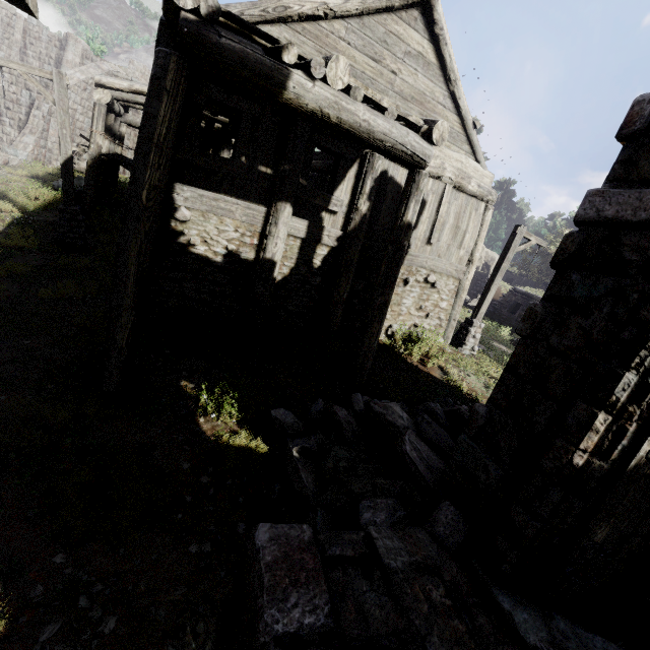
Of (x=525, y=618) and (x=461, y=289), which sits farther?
(x=461, y=289)

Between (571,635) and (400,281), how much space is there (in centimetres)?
809

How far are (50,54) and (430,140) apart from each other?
36.4 m

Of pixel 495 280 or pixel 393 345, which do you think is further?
pixel 495 280

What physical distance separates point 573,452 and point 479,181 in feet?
30.2

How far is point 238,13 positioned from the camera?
19.5ft

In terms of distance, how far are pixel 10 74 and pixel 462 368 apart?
95.7 feet

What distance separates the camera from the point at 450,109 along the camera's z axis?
852cm

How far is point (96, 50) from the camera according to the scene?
105ft

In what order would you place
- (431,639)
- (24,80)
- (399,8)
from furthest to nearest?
(24,80), (399,8), (431,639)

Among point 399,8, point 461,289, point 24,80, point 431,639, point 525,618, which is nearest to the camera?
point 431,639

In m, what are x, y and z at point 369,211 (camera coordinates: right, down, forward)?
(1.12, -2.87, 8.24)

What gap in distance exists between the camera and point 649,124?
2.95 m

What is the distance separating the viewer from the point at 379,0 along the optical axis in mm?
6621

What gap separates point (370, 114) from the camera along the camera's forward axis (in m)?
5.47

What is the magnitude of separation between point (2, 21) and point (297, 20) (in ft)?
113

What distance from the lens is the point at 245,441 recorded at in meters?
4.83

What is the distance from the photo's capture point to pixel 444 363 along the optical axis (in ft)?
33.2

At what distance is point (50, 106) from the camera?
63.1 feet

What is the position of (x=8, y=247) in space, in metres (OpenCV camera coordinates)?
(-8.92, -2.19, 9.16)

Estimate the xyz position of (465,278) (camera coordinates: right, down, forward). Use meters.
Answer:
(4.73, -1.55, 10.92)

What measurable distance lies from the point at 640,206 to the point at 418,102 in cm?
697

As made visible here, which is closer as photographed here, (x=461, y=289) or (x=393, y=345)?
(x=393, y=345)
